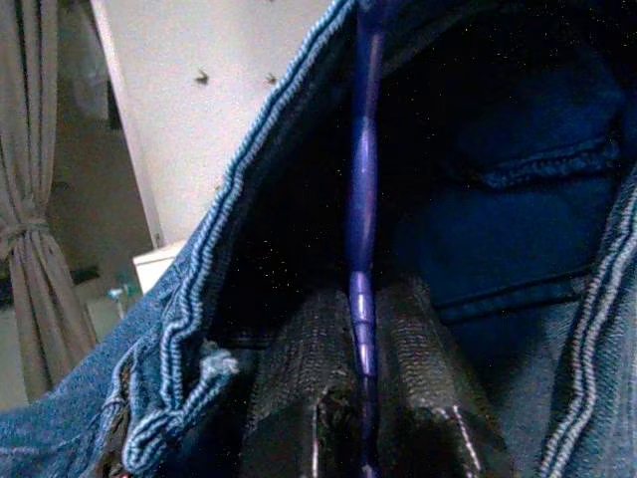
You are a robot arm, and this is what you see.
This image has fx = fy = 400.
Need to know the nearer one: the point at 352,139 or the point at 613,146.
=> the point at 352,139
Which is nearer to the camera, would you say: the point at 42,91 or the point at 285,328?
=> the point at 285,328
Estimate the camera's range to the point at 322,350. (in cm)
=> ~6.3 centimetres
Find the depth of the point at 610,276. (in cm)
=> ~8.3 centimetres
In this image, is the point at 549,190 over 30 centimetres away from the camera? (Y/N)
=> N
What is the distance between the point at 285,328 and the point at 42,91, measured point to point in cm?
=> ~137.2 centimetres
